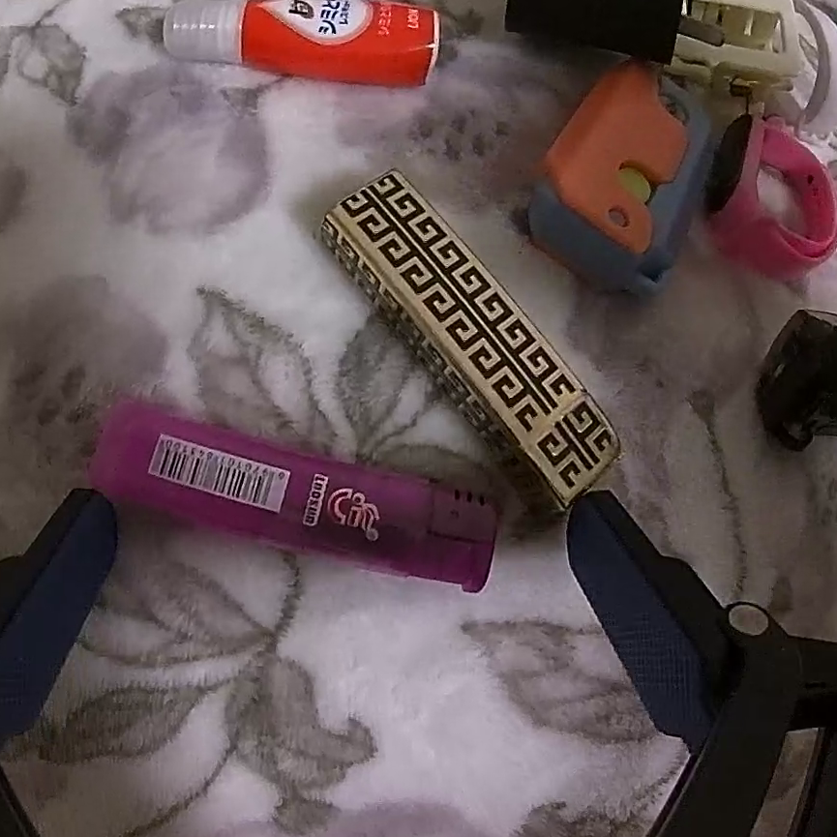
In a left-to-right mirrored copy of this picture, which half holds the purple lighter: left or right?
Answer: Right
Which side should I shove the purple lighter from, left or right, so it slides out of the frame across the closer side edge?
Answer: Right
